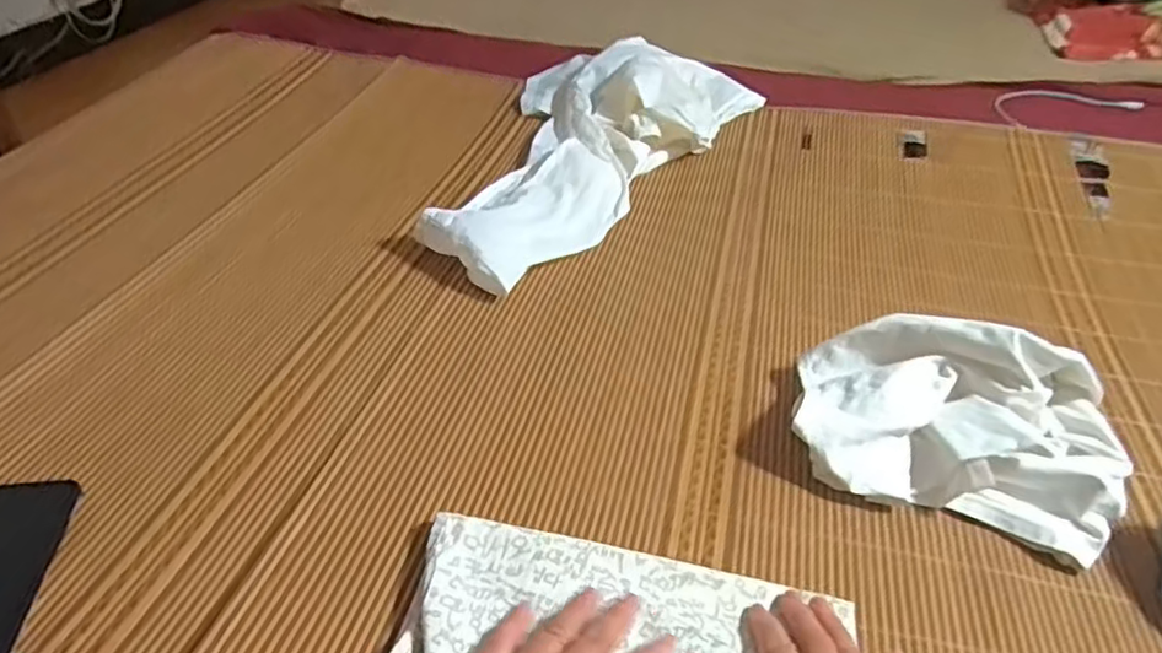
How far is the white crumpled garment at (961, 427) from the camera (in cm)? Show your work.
Edge pixels: (795, 367), (1130, 476)
Actual size ~ 27.5 cm
Size in the image = sqrt((1130 - 795)**2 + (476 - 367)**2) = 352 px
Focal length ~ 780 px
Depth = focal length * actual size / size in the image = 780 * 27.5 / 352 = 60.9 cm
